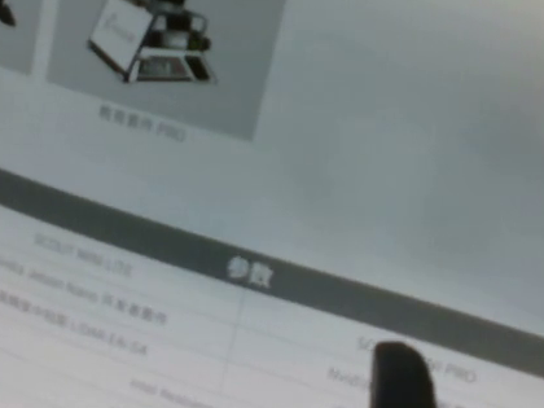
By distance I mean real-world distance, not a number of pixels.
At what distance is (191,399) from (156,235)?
0.04 m

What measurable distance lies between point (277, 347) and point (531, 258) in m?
0.05

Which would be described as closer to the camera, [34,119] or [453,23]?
[453,23]

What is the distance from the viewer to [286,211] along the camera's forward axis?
14.7 cm

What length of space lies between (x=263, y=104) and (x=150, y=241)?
0.04m

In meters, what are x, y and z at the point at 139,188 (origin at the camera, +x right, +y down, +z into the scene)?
(-0.027, -0.003, 0.158)

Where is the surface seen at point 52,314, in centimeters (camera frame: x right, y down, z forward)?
(-4.7, 2.4, 17.0)

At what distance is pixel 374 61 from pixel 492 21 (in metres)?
0.02

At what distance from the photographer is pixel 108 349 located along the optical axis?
0.546ft

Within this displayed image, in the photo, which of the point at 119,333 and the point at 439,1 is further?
the point at 119,333

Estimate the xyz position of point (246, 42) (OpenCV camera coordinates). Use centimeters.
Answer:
(-0.5, -3.0, 14.5)

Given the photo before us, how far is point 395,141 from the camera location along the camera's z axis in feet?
0.46

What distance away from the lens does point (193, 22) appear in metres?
0.15

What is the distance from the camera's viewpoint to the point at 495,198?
137 millimetres

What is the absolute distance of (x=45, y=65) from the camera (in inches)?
6.39

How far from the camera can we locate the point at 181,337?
0.16 meters

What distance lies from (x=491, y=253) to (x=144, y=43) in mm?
76

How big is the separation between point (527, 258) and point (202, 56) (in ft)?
0.23

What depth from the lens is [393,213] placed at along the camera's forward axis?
0.465ft

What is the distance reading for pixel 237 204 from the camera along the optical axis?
15.0cm

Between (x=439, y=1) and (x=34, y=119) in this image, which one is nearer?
(x=439, y=1)
